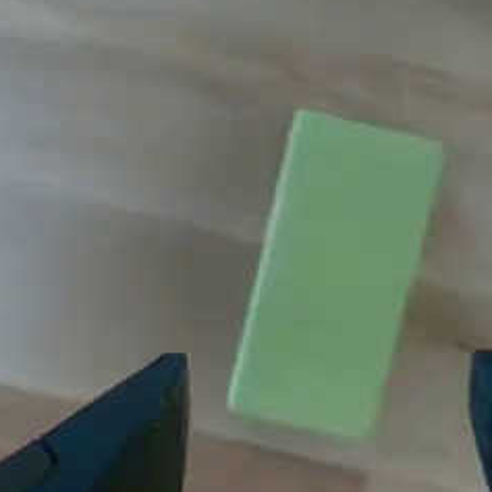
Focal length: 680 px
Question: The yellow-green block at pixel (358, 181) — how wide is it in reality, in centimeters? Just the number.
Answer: 2.9

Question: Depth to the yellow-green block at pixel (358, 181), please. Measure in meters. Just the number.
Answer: 0.129

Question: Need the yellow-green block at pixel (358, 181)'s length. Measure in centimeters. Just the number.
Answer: 6.0

